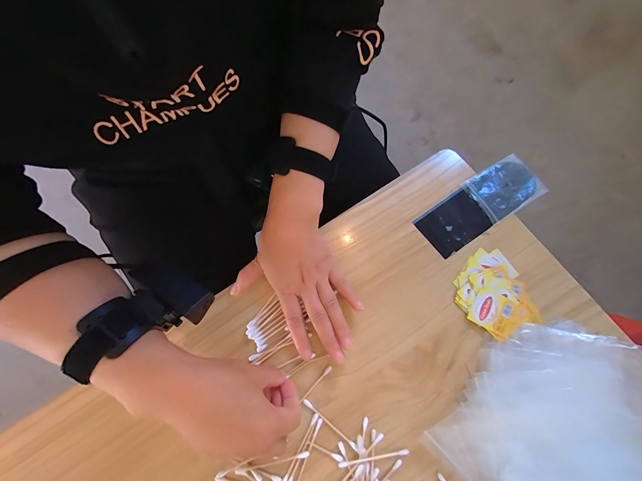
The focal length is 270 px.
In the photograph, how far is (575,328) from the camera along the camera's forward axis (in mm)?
290

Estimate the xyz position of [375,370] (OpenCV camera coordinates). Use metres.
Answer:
(0.059, 0.140, 0.290)

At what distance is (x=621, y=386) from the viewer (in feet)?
0.84

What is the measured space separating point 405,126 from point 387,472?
3.353 feet

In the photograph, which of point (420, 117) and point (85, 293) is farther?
point (420, 117)

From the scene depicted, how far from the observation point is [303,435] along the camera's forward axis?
0.27m

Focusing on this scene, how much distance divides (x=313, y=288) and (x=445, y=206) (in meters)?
0.20

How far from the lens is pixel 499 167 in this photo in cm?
36.1

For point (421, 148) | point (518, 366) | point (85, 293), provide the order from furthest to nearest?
point (421, 148) > point (518, 366) > point (85, 293)

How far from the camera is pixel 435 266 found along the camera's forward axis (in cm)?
31.9

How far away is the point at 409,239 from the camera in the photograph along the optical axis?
1.089ft

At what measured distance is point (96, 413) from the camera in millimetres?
288

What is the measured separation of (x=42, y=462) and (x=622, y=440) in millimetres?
547

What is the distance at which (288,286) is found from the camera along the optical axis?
0.29 meters

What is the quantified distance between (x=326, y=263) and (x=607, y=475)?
0.30m

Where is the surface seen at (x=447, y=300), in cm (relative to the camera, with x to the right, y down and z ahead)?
(14.5, 6.9, 30.9)

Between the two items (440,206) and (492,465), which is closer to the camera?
(492,465)

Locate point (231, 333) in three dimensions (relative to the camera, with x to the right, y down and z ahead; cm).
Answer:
(-10.0, 10.3, 30.0)

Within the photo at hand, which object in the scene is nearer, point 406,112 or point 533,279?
point 533,279

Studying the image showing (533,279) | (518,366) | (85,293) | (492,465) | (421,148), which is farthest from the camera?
(421,148)

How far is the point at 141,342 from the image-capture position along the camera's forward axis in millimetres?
192

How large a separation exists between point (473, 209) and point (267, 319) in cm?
28.6

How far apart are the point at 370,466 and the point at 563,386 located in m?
0.20
